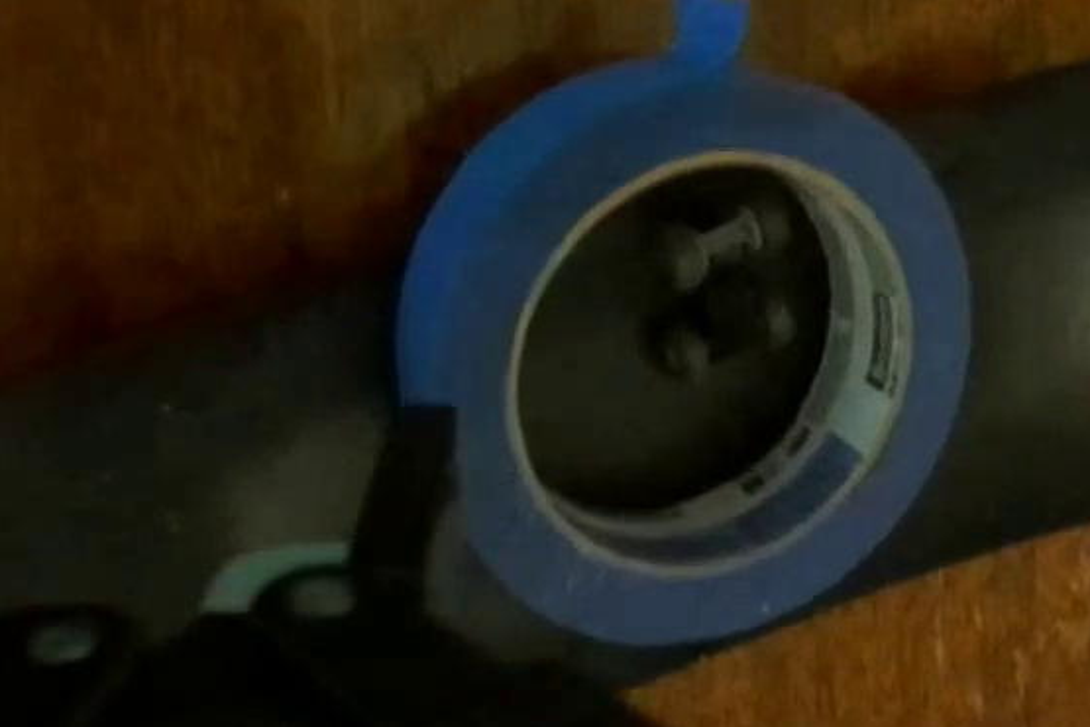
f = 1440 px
width of the blue masking tape at (653, 116)? Round it.
0.10 m
How far does the blue masking tape at (653, 116) lie from the point of view of this shot? Round it.
0.25 m
